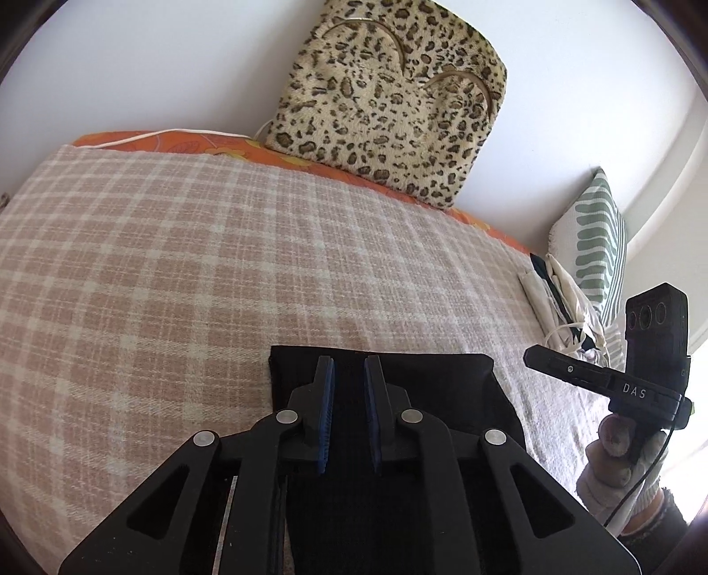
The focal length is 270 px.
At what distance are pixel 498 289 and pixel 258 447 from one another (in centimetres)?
40.8

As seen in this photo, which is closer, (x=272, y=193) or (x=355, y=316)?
(x=355, y=316)

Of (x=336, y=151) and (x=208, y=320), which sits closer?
(x=208, y=320)

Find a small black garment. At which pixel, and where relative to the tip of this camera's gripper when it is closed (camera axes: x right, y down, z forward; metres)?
(434, 389), offset (0.063, 0.038, 0.057)

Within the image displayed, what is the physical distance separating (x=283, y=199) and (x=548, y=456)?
0.427m

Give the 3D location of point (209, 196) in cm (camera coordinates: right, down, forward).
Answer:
(-14.0, -9.7, 23.4)

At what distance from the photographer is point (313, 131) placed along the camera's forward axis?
1.135 feet

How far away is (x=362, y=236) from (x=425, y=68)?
1.051 feet

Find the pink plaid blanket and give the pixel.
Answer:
(176,274)

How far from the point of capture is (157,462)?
95mm

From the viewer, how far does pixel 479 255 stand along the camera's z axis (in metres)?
0.418

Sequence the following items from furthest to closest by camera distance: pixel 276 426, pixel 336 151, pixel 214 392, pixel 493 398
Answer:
pixel 336 151 > pixel 493 398 > pixel 214 392 > pixel 276 426

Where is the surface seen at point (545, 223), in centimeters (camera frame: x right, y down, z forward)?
(65.4, -23.2, 71.8)

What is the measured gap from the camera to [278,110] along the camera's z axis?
32.5 centimetres

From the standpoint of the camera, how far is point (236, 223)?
0.227m

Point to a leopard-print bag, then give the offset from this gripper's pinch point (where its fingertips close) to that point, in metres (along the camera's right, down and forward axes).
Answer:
(390, 102), offset (0.063, -0.331, 0.215)

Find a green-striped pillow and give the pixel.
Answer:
(597, 247)

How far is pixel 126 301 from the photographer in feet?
0.456

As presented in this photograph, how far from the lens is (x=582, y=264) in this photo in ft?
2.082

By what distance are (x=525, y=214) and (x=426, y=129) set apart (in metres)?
0.494

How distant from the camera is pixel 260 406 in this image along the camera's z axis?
0.144 m
